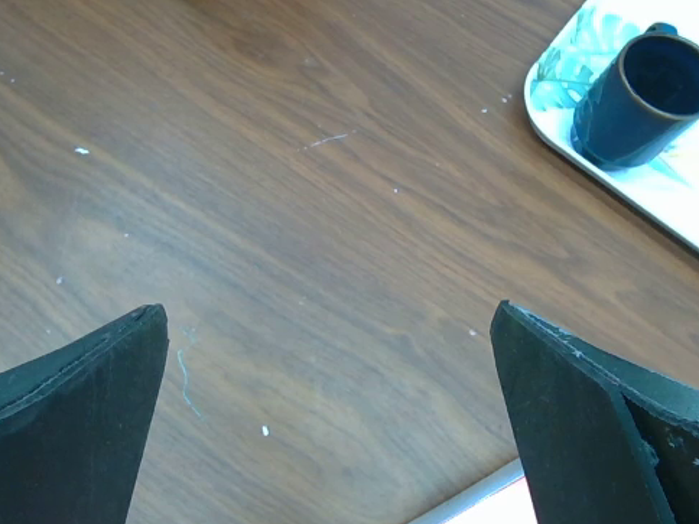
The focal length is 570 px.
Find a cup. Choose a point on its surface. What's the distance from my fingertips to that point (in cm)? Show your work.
Where the fingertips would meet: at (328, 317), depth: about 14.9 cm
Cup: at (660, 84), depth: about 36.8 cm
Forward = object depth - fingertip depth = 36.8 - 14.9 = 21.9 cm
Right of the fingertips: about 21.6 cm
Down from the fingertips: about -12.5 cm
Straight-line distance = sqrt(forward^2 + right^2 + down^2) = sqrt(21.9^2 + 21.6^2 + (-12.5)^2) = 33.2 cm
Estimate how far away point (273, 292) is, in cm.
35.1
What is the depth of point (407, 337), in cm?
35.1
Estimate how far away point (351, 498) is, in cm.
31.5
